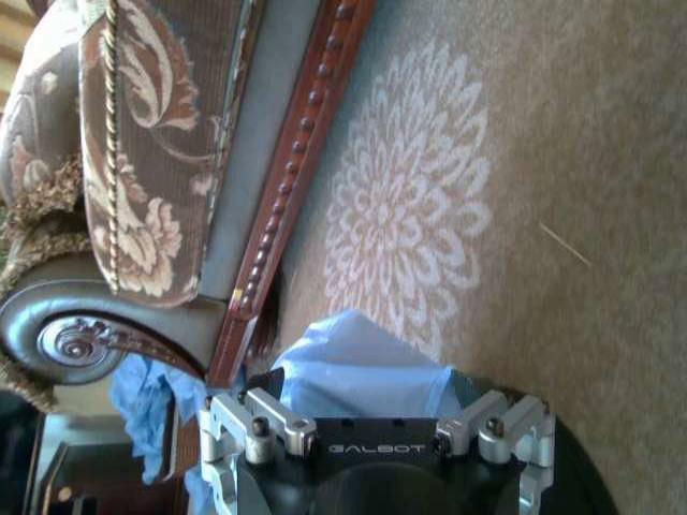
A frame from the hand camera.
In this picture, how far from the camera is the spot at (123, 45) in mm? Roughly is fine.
approximately 462 mm

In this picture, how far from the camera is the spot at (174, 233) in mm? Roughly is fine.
approximately 615 mm

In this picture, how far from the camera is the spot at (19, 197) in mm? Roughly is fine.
approximately 705 mm

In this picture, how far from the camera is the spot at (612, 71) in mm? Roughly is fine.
approximately 326 mm

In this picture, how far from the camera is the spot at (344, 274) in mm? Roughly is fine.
approximately 720 mm

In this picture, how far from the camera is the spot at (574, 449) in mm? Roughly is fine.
approximately 313 mm

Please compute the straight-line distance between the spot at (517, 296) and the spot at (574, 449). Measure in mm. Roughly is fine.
approximately 122 mm

